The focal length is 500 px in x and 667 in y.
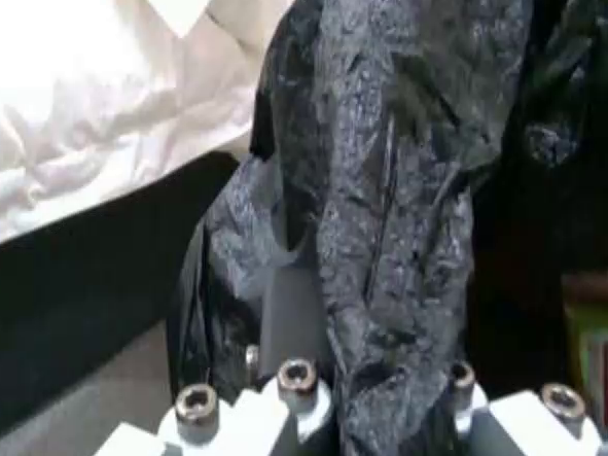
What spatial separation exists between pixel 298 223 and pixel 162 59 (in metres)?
0.340

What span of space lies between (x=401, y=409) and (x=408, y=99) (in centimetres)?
4.7

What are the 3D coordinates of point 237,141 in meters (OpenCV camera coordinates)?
(-0.070, -0.067, 0.523)

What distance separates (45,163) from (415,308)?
13.38 inches

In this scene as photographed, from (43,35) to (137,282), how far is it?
21.0cm

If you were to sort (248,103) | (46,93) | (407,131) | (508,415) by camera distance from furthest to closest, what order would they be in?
(248,103), (46,93), (407,131), (508,415)

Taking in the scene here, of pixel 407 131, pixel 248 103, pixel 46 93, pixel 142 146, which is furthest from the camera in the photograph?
pixel 248 103

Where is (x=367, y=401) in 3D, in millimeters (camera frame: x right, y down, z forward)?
(11, 23, 88)

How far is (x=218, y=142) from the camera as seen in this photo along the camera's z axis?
50.3cm

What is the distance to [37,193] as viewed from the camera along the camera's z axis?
0.358 metres

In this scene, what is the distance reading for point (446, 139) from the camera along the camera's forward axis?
0.346 feet

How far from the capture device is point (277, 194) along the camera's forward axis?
0.142 m

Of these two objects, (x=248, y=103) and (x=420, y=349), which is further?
(x=248, y=103)

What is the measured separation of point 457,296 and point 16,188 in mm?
336

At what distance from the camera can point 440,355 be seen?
0.091 metres

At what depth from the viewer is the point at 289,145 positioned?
13.3 centimetres

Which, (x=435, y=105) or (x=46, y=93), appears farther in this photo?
(x=46, y=93)

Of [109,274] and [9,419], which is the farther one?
[109,274]

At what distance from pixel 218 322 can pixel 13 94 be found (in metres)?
0.257

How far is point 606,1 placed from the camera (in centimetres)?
15.9

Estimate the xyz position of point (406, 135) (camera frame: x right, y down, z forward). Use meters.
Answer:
(0.021, -0.014, 0.103)

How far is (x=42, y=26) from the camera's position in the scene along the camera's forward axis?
13.32 inches

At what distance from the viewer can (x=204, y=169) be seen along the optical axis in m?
0.579
